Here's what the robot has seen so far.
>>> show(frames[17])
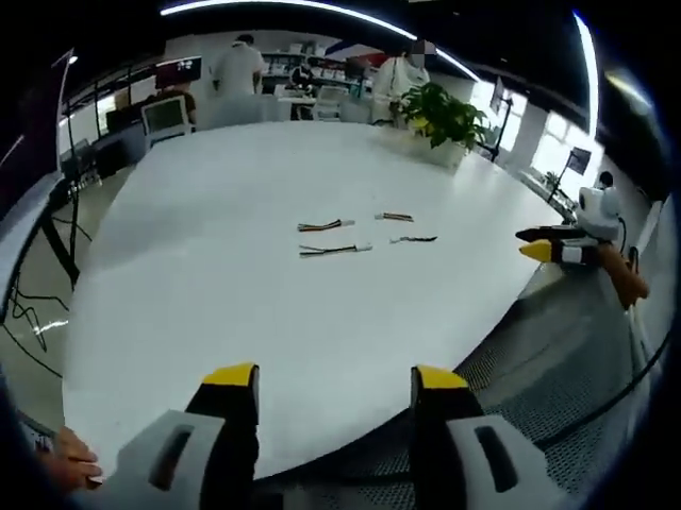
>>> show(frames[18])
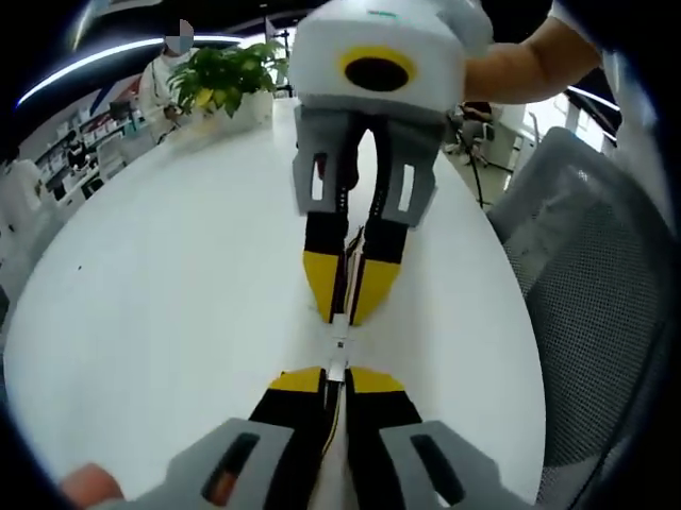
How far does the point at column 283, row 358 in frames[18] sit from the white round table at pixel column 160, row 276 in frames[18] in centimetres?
Roughly 15.8 centimeters
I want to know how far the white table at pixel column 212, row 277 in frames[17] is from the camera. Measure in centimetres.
Roughly 24.0 centimeters
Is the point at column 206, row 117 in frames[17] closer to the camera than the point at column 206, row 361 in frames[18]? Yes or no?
No
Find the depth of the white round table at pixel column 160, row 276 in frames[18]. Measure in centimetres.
Roughly 17.3 centimeters
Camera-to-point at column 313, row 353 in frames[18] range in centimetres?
Roughly 13.3 centimeters
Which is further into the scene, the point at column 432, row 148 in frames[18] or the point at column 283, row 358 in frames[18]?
The point at column 283, row 358 in frames[18]
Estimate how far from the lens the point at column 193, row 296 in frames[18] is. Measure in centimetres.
Roughly 15.9 centimeters
